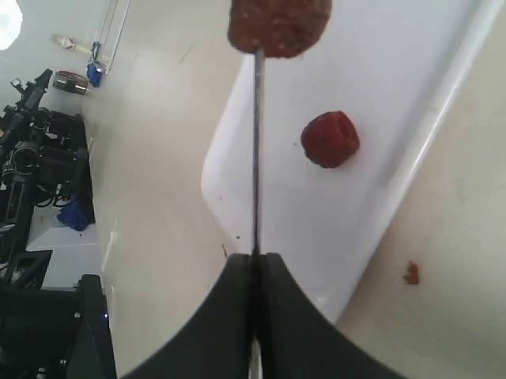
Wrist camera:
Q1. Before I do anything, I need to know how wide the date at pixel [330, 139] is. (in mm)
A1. 26 mm

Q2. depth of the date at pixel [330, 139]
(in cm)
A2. 17.6 cm

